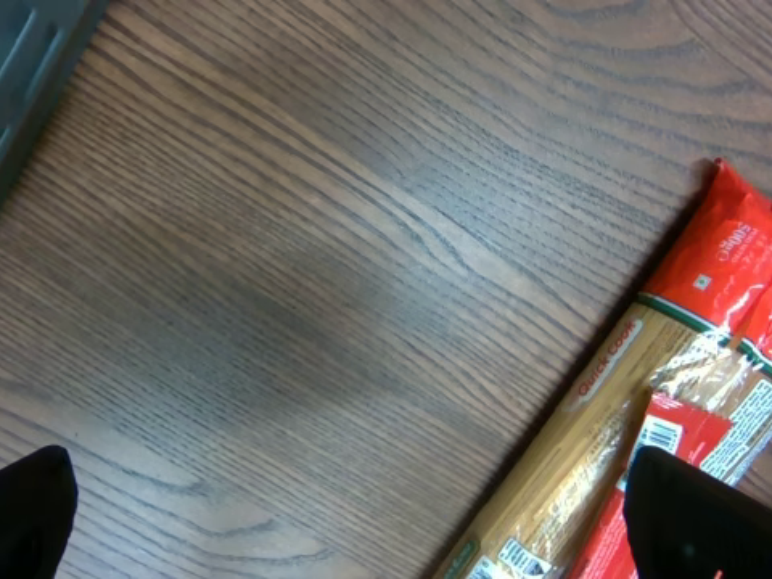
- would 4 centimetres of forward travel leave the gripper short of the red packet at <682, 428>
- yes
- would 5 centimetres of forward travel leave the gripper short of the pasta package at <735, 324>
- yes
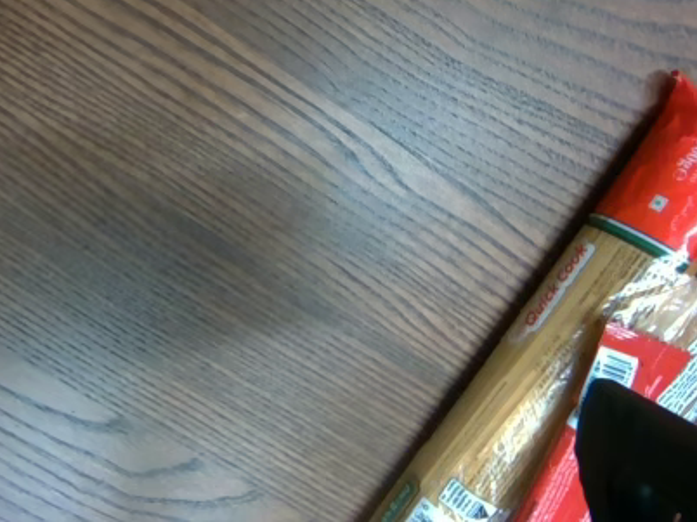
- would 7 centimetres of forward travel leave the gripper short of the pasta package at <696, 245>
- yes
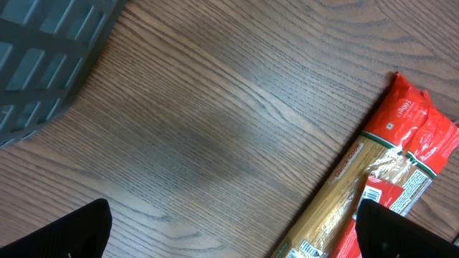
- would 20 centimetres of forward travel leave the gripper short of the pasta package at <405, 143>
- no
